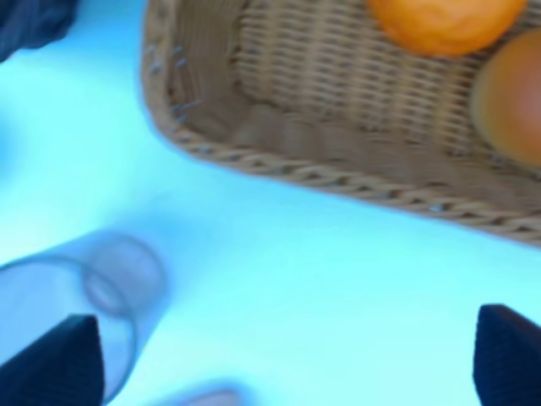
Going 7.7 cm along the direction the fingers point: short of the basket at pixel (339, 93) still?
Yep

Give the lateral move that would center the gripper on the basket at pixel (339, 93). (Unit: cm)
3.4 to the right

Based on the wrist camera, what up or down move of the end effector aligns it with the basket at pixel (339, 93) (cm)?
2.4 up

